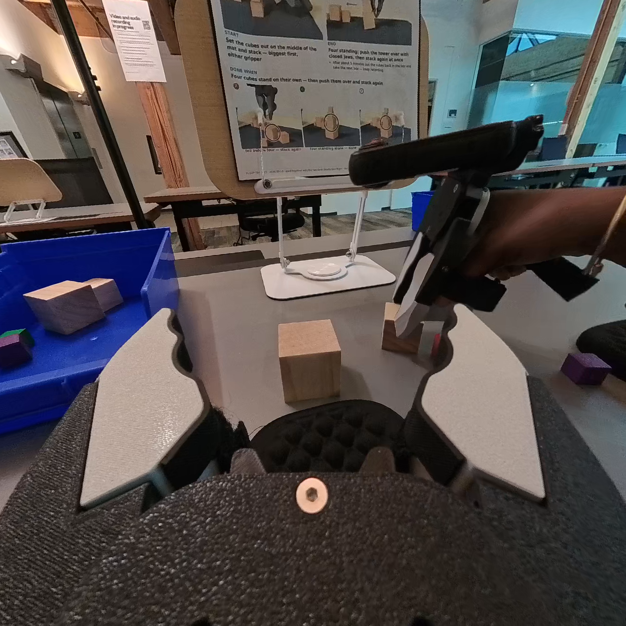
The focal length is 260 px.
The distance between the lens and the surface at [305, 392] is 22.7 cm.
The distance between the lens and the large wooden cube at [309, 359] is 21.0 cm.
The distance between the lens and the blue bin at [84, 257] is 39.7 cm.
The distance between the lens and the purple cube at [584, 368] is 22.5 cm.
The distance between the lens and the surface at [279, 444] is 17.5 cm.
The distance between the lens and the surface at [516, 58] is 411.9 cm.
